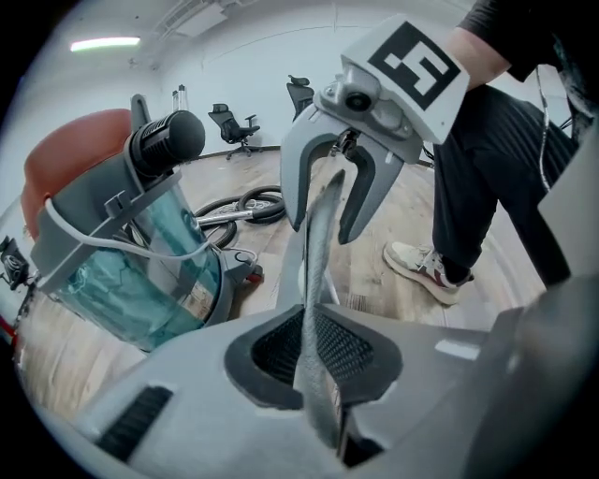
**I want to know how far the spot at (x=247, y=241) is from the camera.
(a) 86.5 cm (b) 33.6 cm (c) 53.9 cm (d) 21.0 cm**
(c) 53.9 cm

**I want to know how far the spot at (x=239, y=137) is from the camera.
(a) 206.8 cm (b) 138.9 cm (c) 308.0 cm**
(a) 206.8 cm

**I want to know how far the spot at (x=278, y=268) is from the camera.
(a) 25.3 cm (b) 44.1 cm**
(b) 44.1 cm

**I want to know how far the spot at (x=240, y=150) is from the camera.
(a) 1006.3 cm (b) 236.1 cm (c) 487.5 cm (d) 114.4 cm**
(b) 236.1 cm

**I want to know how far the spot at (x=275, y=262) is from the camera.
(a) 89.4 cm (b) 46.1 cm**
(b) 46.1 cm

**I want to know how far the spot at (x=232, y=159) is from the camera.
(a) 32.8 cm (b) 112.5 cm (c) 60.8 cm (d) 208.2 cm**
(d) 208.2 cm

**How far is the spot at (x=365, y=265) from me, looking through this camera?
(a) 43.2 cm (b) 20.4 cm**
(a) 43.2 cm

